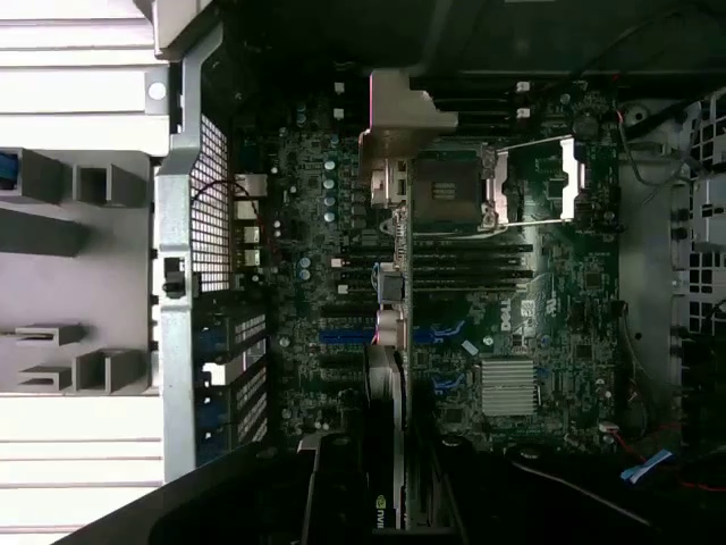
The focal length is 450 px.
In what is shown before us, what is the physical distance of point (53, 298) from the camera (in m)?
0.38

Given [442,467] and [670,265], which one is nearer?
[442,467]

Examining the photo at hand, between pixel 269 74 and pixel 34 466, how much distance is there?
0.39 m

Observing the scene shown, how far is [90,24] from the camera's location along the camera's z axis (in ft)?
1.25

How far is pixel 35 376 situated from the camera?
14.12 inches

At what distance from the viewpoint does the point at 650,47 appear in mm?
315

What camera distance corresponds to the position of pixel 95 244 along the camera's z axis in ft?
1.25

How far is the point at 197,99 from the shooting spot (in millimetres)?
228

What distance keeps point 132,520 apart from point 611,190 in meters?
0.39

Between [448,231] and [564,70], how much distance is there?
0.15 metres

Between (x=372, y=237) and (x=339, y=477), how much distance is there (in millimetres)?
281

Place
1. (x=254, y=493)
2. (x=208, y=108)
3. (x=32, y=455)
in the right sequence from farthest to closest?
(x=32, y=455) > (x=208, y=108) > (x=254, y=493)

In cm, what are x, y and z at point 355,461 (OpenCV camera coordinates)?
(-0.1, 4.0, 9.8)

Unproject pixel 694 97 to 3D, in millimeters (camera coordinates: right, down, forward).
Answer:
(276, -150, 367)

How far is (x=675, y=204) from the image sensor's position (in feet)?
1.22

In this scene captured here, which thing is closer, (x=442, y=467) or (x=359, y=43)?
(x=442, y=467)

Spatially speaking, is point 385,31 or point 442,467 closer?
point 442,467

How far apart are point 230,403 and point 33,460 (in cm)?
26.1

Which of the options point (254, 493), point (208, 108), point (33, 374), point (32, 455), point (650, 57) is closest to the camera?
point (254, 493)

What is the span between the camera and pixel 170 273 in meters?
0.21

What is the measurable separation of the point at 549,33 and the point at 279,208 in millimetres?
229

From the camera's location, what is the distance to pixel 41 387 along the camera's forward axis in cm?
36.3

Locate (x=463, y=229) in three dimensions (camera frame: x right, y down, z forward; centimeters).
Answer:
(8.2, -3.9, 36.0)
